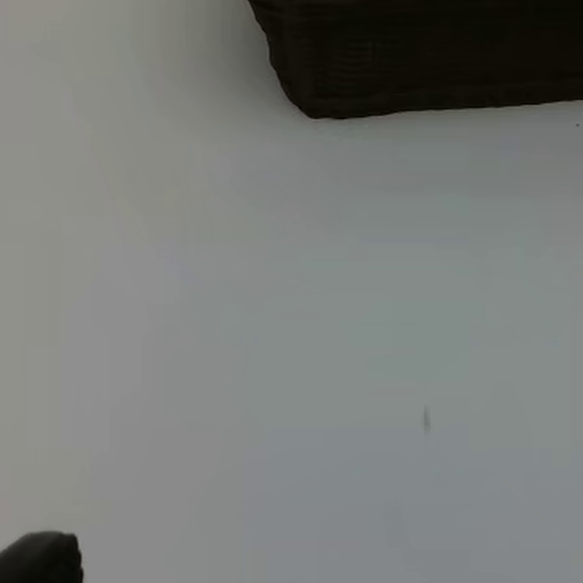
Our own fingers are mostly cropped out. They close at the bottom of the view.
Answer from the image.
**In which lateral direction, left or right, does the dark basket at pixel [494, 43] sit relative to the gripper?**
right

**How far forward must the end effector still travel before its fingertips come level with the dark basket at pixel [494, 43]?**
40 cm

